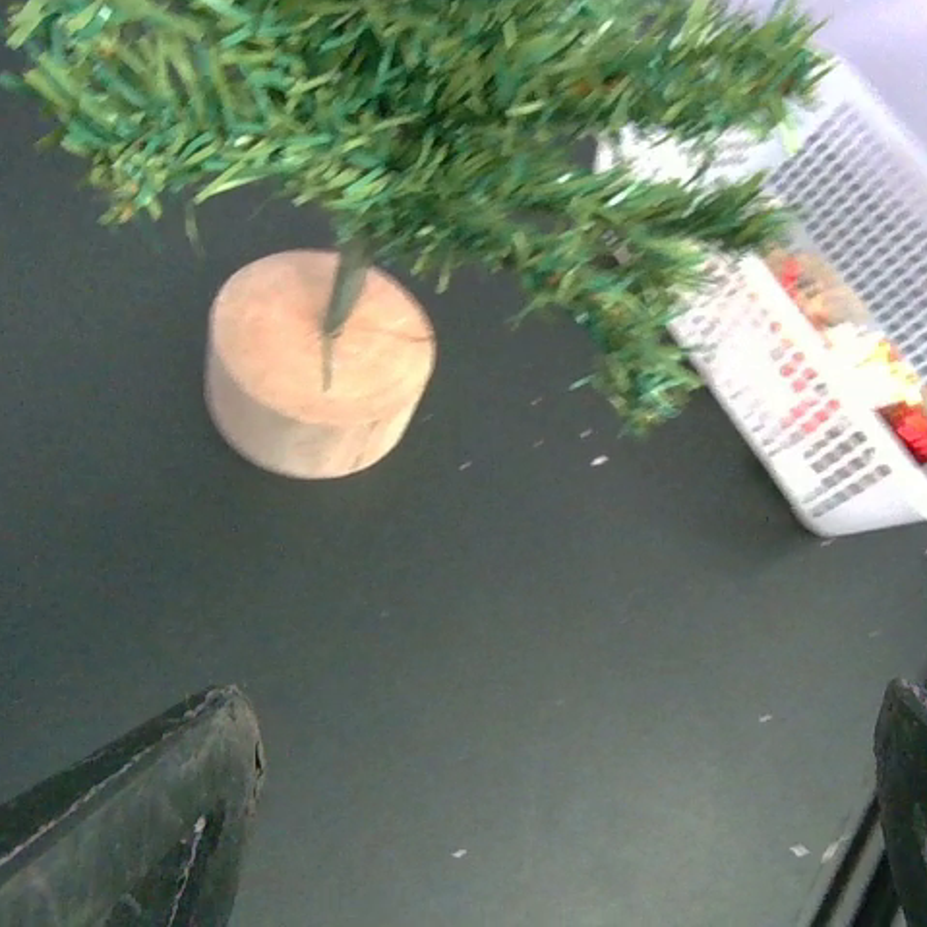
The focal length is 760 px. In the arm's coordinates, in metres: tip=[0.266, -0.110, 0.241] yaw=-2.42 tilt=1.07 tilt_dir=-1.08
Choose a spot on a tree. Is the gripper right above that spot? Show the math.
Tree: at (424, 119)
Where the gripper would land: (324, 873)
Gap right in the picture: about -0.030 m (measured parallel to the ground, though from here the point appears right of the landing spot)
Gap up in the picture: about 0.181 m
Picture right, in the arm's axes = (cos(yaw), sin(yaw)) = (cos(-2.42), sin(-2.42)) = (-0.751, -0.661)
Picture up, in the arm's axes = (-sin(yaw), cos(yaw)) = (0.661, -0.751)
Move = gap right * picture right + gap up * picture up = -0.030 * (-0.751, -0.661) + 0.181 * (0.661, -0.751) = (0.142, -0.116) m
New position = tip + move = (0.266, -0.110) + (0.142, -0.116) = (0.408, -0.226) m
Length of the move = sqrt(0.142^2 + (-0.116)^2) = 0.183 m
Lined up (within 0.02 m)? 0.183 >= 0.02, so no
